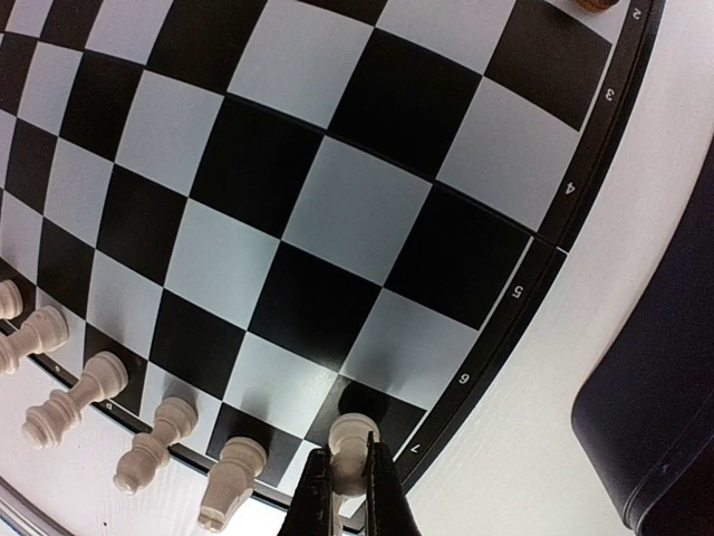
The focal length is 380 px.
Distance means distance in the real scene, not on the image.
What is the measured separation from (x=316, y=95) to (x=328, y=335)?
2.69 inches

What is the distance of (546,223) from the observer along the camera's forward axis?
98mm

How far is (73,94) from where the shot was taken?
101mm

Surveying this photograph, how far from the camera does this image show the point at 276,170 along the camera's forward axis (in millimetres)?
102

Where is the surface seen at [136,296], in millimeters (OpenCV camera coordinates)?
(-73, 10, 117)

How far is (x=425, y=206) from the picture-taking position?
0.100m

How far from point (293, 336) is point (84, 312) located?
0.281 feet

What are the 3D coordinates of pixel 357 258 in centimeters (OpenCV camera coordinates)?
(0.2, -0.3, 10.6)

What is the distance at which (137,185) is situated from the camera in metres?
0.107

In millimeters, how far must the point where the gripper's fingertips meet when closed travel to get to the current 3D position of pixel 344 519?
64

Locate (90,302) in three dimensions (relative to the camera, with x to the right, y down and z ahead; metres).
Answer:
(-0.097, 0.013, 0.121)

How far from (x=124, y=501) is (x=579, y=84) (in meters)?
0.296

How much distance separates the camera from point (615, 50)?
0.265 feet

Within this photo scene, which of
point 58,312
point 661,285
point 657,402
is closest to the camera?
point 657,402

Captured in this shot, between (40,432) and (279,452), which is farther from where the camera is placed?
(279,452)

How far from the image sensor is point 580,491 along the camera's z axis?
0.455ft

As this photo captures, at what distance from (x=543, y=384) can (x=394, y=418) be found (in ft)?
0.190

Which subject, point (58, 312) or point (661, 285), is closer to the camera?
point (661, 285)

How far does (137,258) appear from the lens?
0.114 metres

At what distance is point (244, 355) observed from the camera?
0.388 ft

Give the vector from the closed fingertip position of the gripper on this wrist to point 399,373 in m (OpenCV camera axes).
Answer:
(0.016, -0.020, 0.021)

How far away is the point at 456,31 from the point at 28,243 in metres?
0.172

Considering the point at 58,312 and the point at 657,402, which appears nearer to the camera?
the point at 657,402

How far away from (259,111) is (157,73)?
37mm

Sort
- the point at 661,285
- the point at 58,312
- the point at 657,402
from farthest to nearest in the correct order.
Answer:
the point at 58,312 → the point at 661,285 → the point at 657,402

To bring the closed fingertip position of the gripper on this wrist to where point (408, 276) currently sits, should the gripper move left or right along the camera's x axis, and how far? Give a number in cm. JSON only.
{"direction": "right", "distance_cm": 1.7}

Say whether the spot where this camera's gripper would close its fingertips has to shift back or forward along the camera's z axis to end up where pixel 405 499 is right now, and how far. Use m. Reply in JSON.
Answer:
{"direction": "back", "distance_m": 0.025}
